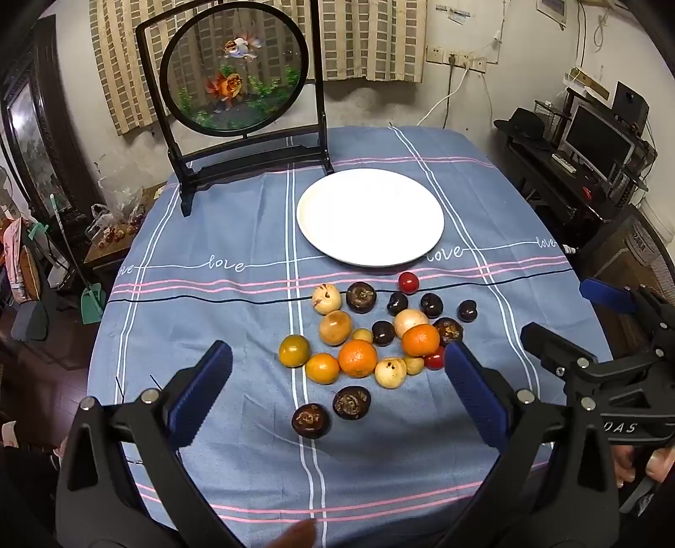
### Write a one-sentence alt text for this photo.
A two-jawed gripper reaches over a cluster of small round fruits and dark brown, wrinkled items near an empty white plate.

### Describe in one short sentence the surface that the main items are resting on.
They are on a table covered with a blue cloth that has white, pink and black stripes.

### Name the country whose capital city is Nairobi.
Kenya

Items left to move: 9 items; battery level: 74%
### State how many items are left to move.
9 items

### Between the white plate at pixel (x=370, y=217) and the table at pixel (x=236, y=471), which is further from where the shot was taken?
the white plate

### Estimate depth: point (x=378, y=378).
0.275 metres

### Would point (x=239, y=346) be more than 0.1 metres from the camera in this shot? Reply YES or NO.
YES

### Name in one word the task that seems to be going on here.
Sorting

